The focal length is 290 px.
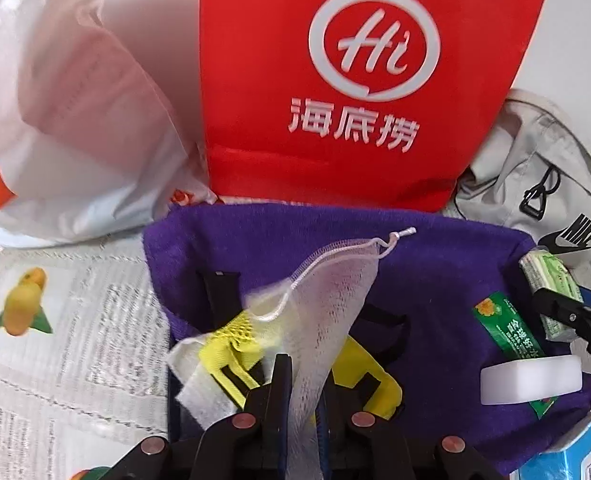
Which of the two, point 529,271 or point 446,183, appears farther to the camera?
point 446,183

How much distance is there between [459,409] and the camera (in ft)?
0.52

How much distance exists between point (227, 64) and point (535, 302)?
0.27m

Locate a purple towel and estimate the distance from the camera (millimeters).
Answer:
[438,262], 241 millimeters

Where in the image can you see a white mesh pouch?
(328, 300)

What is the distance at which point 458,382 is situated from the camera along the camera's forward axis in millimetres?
173

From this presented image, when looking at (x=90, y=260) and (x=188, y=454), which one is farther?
(x=90, y=260)

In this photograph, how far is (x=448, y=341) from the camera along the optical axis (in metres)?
0.20

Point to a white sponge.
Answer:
[531,380]

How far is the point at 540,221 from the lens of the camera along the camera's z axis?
9.30 inches

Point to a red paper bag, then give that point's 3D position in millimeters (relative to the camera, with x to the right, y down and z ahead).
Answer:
(352, 76), at (36, -110, 172)

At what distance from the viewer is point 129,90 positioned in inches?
6.19

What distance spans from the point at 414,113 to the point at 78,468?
0.33 m

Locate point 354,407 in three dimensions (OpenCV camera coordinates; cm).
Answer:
(1.8, 5.1, 7.8)

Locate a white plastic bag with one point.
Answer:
(47, 114)

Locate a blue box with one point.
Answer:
[573, 478]

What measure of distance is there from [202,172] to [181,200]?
0.04m

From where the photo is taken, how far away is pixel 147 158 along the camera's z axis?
0.19 m

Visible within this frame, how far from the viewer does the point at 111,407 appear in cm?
13.5

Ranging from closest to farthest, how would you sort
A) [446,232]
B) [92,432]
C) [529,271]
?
[92,432] → [529,271] → [446,232]

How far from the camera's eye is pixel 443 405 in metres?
0.16

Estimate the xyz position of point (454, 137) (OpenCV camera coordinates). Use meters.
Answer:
(0.124, -0.087, 0.199)

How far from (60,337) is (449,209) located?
0.40 m
